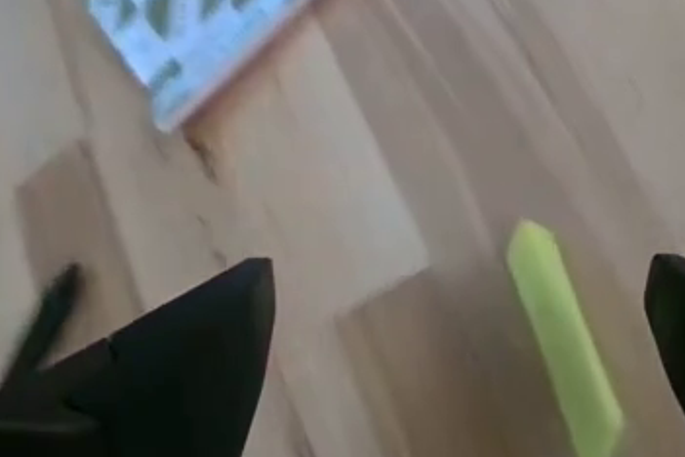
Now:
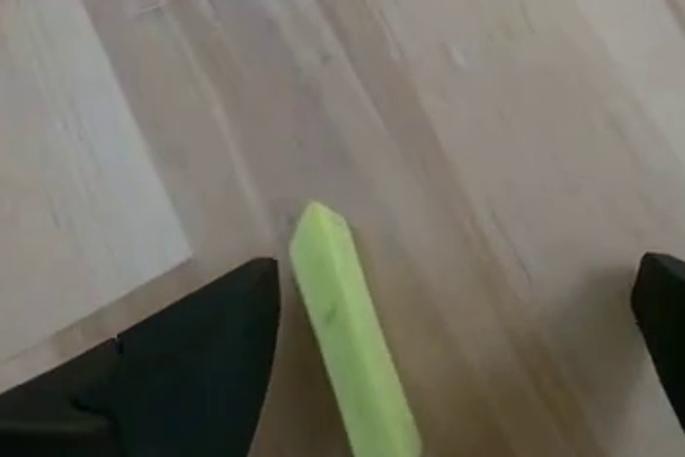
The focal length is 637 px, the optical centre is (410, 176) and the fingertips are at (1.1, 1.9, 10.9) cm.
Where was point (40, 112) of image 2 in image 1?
[314, 153]
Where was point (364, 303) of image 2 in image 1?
[569, 301]
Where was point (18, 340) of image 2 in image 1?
[311, 326]
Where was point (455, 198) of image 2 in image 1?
[647, 212]
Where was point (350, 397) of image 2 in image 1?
[563, 375]
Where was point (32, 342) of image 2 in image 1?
[319, 328]
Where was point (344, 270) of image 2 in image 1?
[552, 275]
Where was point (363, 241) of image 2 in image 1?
[568, 251]
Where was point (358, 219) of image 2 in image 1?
[563, 233]
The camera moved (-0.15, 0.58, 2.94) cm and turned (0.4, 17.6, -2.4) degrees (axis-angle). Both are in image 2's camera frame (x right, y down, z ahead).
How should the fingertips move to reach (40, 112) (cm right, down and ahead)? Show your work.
Match in image 1: (314, 153)
Lens distortion: too large to triangulate
Depth by eye ~ 13.0 cm
Right of the camera = (x - centre x) * depth / focal length = (40 - 410) * 13.0 / 637 = -7.6 cm
Down from the camera = (y - centre y) * depth / focal length = (112 - 176) * 13.0 / 637 = -1.3 cm
Offset = (right, down, depth) - fingertips = (-7.6, -1.3, 13.0) - (1.1, 1.9, 10.9) = (-8.7, -3.2, 2.1) cm
Would the fingertips close on that exact spot? no
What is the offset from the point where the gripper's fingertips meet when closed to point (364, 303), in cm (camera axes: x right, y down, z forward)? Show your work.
Match in image 1: (569, 301)
Lens distortion: small
With the camera's turn undone = (569, 301) rotated by (-0.4, -17.6, 2.4) degrees = (365, 305)
Shift in y = 305 - 303 = 2 px, too small to triangulate
Depth by eye ~ 11.4 cm
Right of the camera = (x - centre x) * depth / focal length = (364 - 410) * 11.4 / 637 = -0.8 cm
Down from the camera = (y - centre y) * depth / focal length = (303 - 176) * 11.4 / 637 = 2.3 cm
Offset = (right, down, depth) - fingertips = (-0.8, 2.3, 11.4) - (1.1, 1.9, 10.9) = (-1.9, 0.4, 0.5) cm
Would the fingertips close on that exact spot? yes
